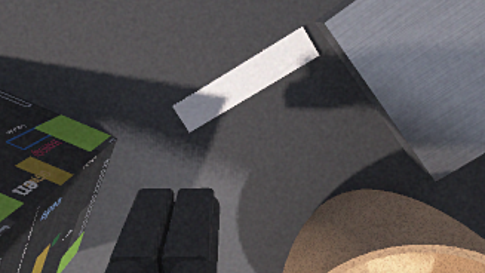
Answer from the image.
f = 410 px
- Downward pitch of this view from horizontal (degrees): 73
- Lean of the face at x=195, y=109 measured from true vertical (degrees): 90
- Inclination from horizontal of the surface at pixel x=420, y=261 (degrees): 0
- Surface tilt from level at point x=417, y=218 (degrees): 85
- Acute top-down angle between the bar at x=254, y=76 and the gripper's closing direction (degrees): 31
